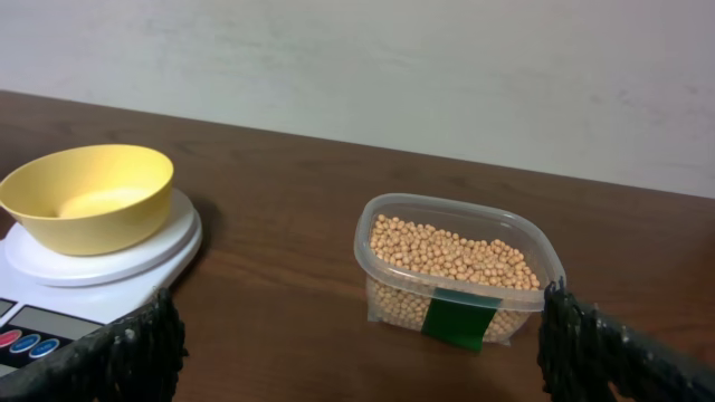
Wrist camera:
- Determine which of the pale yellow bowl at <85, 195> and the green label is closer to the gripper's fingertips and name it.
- the green label
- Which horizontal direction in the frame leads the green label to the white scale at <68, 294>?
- left
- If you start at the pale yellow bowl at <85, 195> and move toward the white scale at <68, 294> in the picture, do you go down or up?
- down
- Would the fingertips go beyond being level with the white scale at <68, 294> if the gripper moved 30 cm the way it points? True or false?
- true
